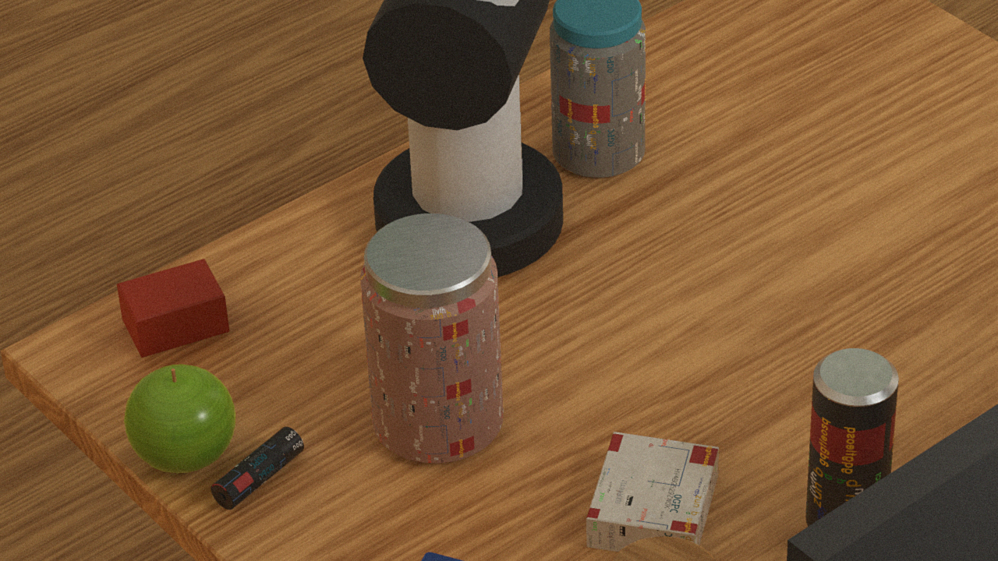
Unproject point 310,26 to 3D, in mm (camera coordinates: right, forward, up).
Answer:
(-240, 3589, 323)

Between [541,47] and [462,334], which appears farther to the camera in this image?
[541,47]

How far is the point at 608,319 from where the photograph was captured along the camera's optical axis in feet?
6.602

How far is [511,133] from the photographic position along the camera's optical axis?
2.019m

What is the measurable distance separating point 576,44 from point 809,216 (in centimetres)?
21.7

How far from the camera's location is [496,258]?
6.675ft

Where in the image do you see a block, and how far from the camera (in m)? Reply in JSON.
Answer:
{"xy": [173, 308], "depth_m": 1.982}

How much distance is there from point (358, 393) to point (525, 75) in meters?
1.573

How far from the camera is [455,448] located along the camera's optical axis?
189.1 cm

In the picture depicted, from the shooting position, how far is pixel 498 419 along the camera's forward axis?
6.271ft

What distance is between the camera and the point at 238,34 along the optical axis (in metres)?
3.581

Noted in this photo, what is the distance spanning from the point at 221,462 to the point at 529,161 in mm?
352

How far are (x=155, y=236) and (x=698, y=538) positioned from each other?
1.558 metres

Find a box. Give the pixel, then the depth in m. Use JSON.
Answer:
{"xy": [651, 492], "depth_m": 1.839}

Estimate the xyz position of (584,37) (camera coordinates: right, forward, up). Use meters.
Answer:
(0.062, 2.050, 0.176)

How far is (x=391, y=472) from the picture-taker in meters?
1.900

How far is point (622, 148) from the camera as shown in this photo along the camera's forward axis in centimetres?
211.6

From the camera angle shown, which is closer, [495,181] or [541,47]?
[495,181]

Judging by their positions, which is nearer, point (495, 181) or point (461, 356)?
point (461, 356)
